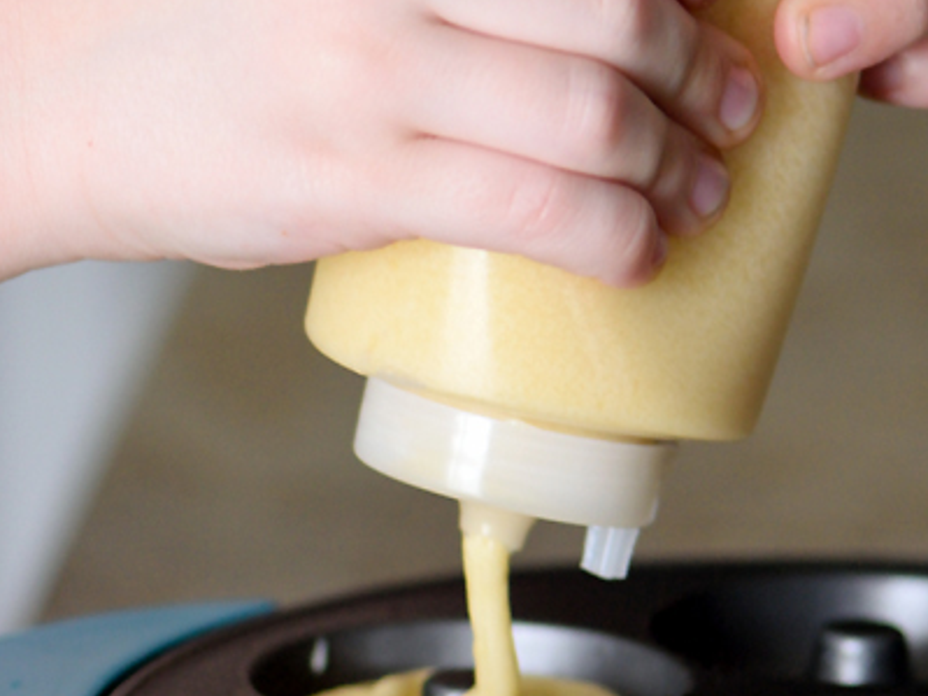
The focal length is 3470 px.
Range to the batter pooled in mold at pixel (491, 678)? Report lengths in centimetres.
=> 54.9
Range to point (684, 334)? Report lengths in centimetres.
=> 51.0
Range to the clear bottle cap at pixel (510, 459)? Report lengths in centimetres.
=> 51.1
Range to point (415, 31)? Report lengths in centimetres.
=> 48.2
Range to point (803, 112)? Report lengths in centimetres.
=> 51.8
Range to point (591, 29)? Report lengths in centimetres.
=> 48.2
